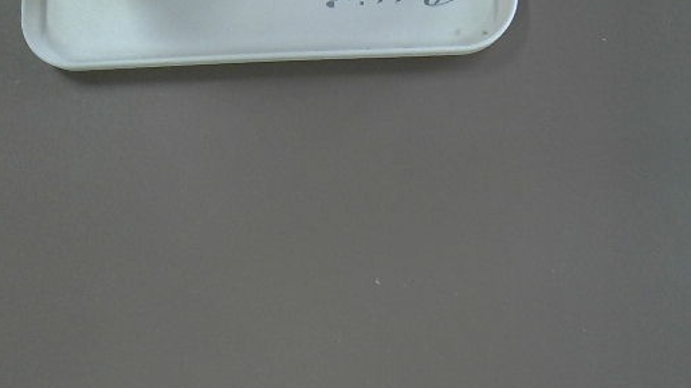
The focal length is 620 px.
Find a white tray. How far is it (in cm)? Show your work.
Pixel: (105, 6)
Opposite edges: (23, 7), (514, 7)
Size in the image = 514 - 23 = 491 px
Physical size ≈ 30.8 cm
Depth = focal length × physical size / size in the image = 620 × 30.8 / 491 = 38.9 cm
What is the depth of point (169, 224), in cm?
38.4
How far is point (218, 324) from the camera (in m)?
0.378
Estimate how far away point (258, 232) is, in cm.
38.1
